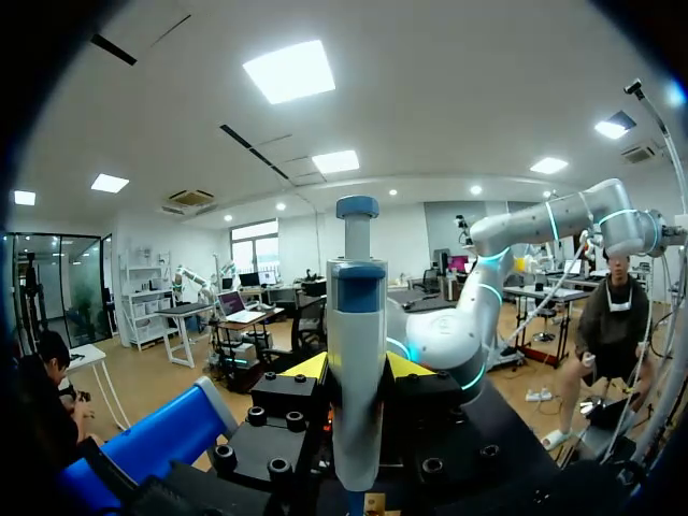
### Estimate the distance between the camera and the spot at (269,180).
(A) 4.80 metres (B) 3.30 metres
(B)

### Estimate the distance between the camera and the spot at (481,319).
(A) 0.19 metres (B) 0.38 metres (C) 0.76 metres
(B)

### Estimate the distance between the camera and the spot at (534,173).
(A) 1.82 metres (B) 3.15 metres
(B)

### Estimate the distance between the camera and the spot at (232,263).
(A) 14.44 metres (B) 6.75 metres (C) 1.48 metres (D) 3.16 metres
(D)

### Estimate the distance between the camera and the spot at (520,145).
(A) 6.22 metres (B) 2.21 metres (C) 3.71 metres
(B)

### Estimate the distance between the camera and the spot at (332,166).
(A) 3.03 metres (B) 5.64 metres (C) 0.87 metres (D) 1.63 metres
(A)

